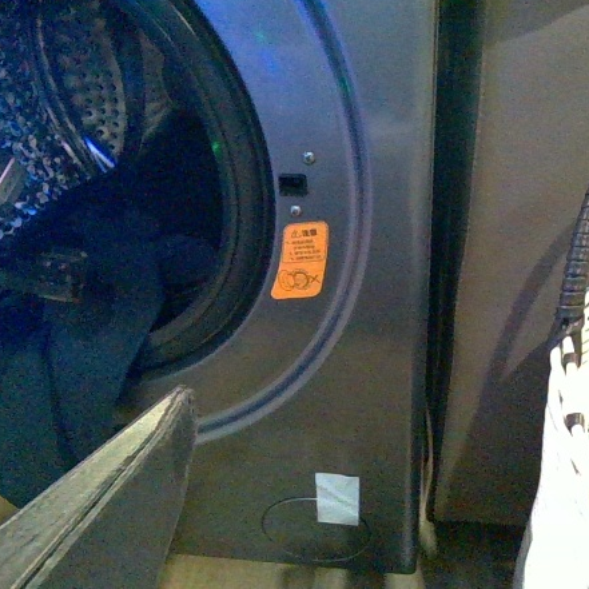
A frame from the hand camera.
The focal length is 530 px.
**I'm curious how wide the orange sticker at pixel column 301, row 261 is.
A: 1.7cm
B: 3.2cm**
B

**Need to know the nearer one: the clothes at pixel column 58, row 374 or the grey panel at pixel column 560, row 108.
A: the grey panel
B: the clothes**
A

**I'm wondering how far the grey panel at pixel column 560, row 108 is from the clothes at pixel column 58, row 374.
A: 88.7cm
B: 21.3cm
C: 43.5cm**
C

